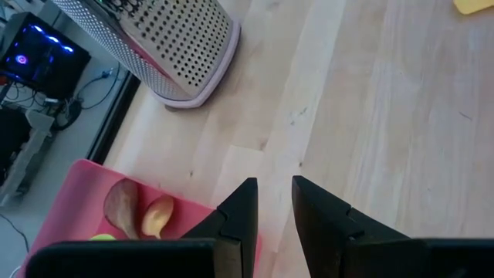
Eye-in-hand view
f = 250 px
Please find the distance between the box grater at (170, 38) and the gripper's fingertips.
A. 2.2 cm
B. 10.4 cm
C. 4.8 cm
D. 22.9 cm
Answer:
D
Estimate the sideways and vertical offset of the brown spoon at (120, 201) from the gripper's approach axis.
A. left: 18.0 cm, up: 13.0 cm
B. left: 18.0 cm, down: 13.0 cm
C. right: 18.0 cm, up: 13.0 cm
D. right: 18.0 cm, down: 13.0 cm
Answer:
B
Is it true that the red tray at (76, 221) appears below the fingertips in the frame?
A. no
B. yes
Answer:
B
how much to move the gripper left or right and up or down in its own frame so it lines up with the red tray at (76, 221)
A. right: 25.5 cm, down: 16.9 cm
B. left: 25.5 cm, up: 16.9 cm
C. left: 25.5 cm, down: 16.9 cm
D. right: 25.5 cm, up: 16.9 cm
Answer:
C
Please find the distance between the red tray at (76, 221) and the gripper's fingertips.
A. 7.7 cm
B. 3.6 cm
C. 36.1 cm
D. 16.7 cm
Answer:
C
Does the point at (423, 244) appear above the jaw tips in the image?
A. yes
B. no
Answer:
B
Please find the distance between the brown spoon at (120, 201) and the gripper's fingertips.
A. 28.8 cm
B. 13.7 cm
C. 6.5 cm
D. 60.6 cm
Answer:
A
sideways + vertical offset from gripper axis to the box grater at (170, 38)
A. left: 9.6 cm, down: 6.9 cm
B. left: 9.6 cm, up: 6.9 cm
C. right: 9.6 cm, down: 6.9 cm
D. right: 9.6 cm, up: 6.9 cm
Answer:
B
